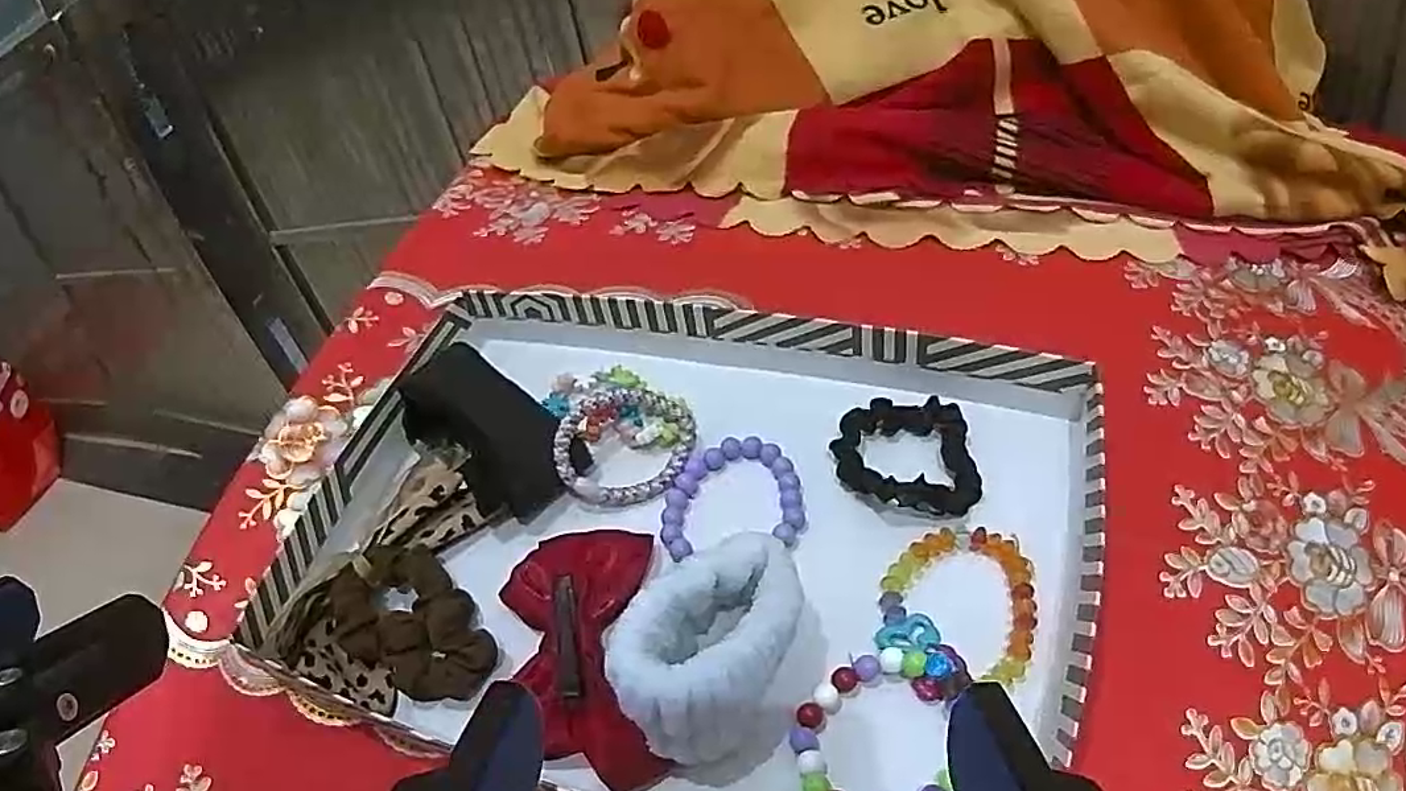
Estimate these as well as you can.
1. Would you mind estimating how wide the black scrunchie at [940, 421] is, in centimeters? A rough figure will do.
6 cm, roughly.
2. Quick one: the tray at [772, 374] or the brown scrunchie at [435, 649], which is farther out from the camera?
Looks like the tray.
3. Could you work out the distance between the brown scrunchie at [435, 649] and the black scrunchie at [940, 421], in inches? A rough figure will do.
Around 9 in, point to point.
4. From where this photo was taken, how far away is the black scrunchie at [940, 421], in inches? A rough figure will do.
The depth is 14 in.
